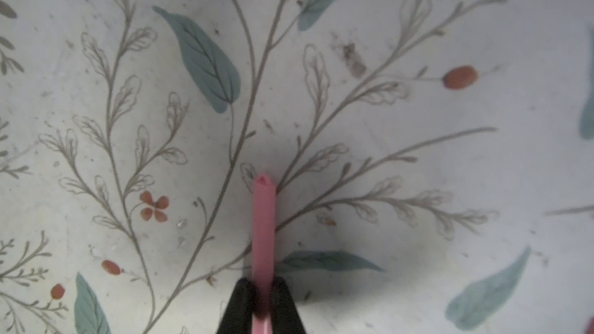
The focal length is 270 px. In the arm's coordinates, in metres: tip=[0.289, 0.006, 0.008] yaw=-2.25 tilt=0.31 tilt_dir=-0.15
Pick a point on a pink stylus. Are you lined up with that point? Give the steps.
Pink stylus: pixel (262, 229)
Spot straight below the gripper: (266, 291)
Error right in the picture ≈ -0.001 m
Error up in the picture ≈ 0.024 m
Picture right, in the arm's axes = (cos(yaw), sin(yaw)) = (cos(-2.25), sin(-2.25)) = (-0.628, -0.778)
Picture up, in the arm's axes = (-sin(yaw), cos(yaw)) = (0.778, -0.628)
Move = error right × picture right + error up × picture up = -0.001 × (-0.628, -0.778) + 0.024 × (0.778, -0.628) = (0.019, -0.014) m
New position = tip + move = (0.289, 0.006) + (0.019, -0.014) = (0.308, -0.008) m
Length of the move = √(0.019² + (-0.014)²) = 0.024 m
Lined up (within 0.02 m)? 0.024 ≥ 0.02, so no
